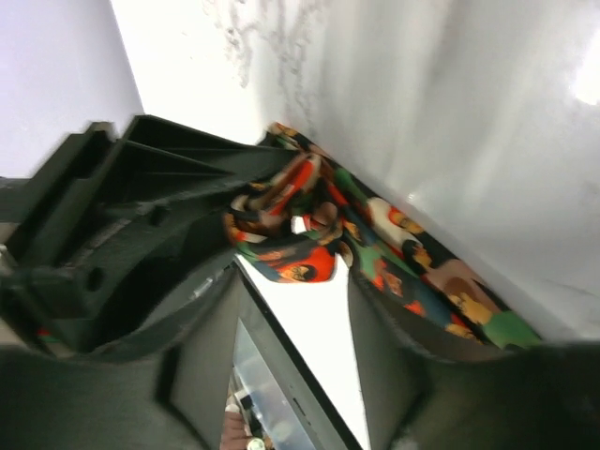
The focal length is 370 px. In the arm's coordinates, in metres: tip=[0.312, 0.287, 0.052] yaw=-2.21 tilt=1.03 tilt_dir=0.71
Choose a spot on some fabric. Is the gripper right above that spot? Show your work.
Fabric: pixel (351, 222)
Spot straight below the gripper: (351, 250)
Error right in the picture ≈ -0.006 m
Error up in the picture ≈ 0.011 m
Picture right, in the arm's axes = (cos(yaw), sin(yaw)) = (cos(-2.21), sin(-2.21)) = (-0.597, -0.803)
Picture up, in the arm's axes = (-sin(yaw), cos(yaw)) = (0.803, -0.597)
Move = error right × picture right + error up × picture up = -0.006 × (-0.597, -0.803) + 0.011 × (0.803, -0.597) = (0.012, -0.002) m
Target = tip + move = (0.312, 0.287) + (0.012, -0.002) = (0.324, 0.285) m
Distance to move = √(0.012² + (-0.002)²) = 0.012 m
Lined up (within 0.02 m)? 0.012 < 0.02, so yes
